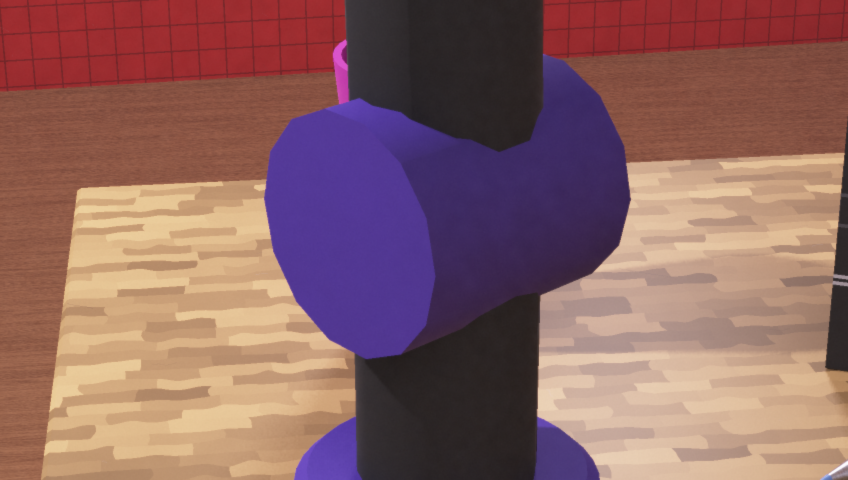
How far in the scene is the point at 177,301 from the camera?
2.517 feet

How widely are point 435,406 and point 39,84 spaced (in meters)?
3.333

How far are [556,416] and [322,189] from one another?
19.0 cm

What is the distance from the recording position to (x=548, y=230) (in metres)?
0.523

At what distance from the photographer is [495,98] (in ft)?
1.668

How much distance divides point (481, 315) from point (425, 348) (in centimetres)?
1.8

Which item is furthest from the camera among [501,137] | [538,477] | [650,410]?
[650,410]

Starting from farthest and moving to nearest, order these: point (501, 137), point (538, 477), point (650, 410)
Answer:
1. point (650, 410)
2. point (538, 477)
3. point (501, 137)

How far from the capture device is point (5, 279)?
2.954m

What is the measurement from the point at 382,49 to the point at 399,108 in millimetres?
16

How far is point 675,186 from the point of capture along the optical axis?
2.881 feet

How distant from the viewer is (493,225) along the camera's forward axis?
0.509 metres

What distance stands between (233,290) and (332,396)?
0.330 feet

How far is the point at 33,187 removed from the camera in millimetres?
3300

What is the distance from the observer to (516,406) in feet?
1.805

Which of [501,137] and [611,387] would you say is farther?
[611,387]

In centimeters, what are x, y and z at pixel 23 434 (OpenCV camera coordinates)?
(-52.3, 25.4, 251.0)

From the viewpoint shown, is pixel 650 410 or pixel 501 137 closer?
pixel 501 137

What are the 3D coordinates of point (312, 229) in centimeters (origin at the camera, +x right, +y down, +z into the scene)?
(-3.1, -0.3, 53.1)

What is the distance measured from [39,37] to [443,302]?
333.6 centimetres

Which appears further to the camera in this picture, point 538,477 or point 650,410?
point 650,410

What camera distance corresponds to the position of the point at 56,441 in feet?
2.179

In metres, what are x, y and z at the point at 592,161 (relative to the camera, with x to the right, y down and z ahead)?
(0.047, -0.022, 0.533)
